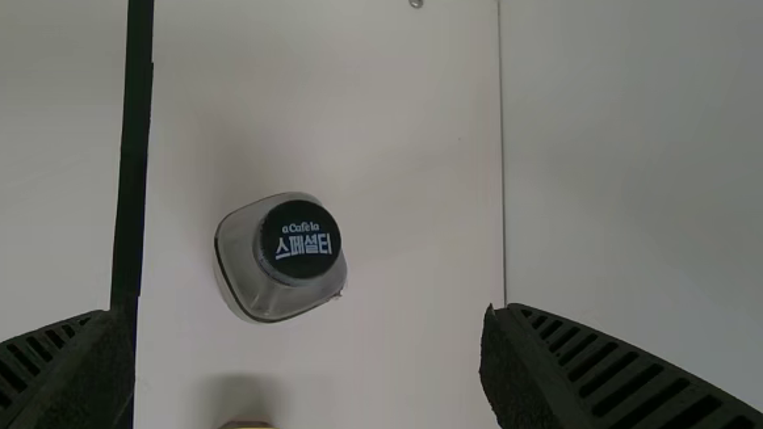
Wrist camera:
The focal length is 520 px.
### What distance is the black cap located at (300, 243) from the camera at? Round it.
About 24 cm.

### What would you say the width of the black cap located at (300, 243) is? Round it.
About 4 cm.

